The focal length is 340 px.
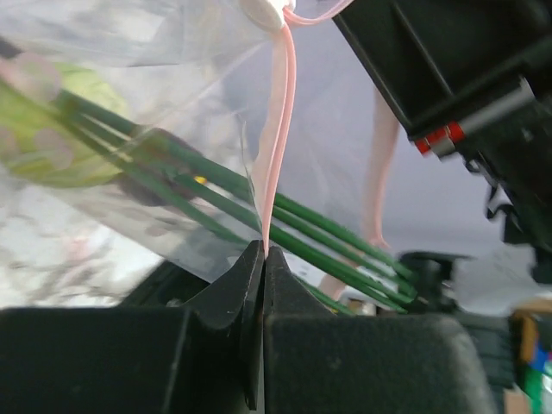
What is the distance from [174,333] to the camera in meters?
0.04

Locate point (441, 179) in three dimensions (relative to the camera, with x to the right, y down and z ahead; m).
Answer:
(0.312, -0.060, 0.643)

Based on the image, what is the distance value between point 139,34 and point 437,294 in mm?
594

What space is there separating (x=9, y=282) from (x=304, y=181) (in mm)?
567

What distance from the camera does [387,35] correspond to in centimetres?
15.1

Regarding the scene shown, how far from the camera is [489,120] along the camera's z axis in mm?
144

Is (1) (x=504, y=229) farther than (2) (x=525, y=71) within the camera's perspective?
Yes

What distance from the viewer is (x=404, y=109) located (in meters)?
0.16

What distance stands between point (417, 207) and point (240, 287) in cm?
67.4

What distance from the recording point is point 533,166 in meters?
0.16

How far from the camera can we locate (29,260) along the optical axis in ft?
1.28

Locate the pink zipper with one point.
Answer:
(278,129)

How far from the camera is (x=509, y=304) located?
37.5 cm

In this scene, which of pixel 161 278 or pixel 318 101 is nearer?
pixel 161 278

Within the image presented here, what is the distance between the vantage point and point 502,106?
0.14m

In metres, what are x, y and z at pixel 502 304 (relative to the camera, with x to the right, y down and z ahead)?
(0.256, 0.107, 0.381)

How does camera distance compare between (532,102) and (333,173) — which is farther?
(333,173)

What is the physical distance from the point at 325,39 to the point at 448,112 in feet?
1.70
